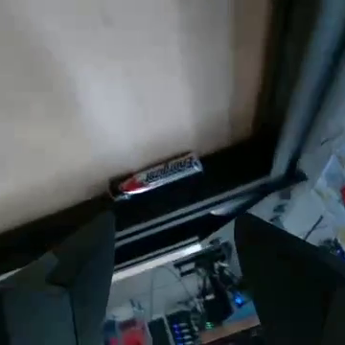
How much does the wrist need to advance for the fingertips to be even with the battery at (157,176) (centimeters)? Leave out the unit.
3.8
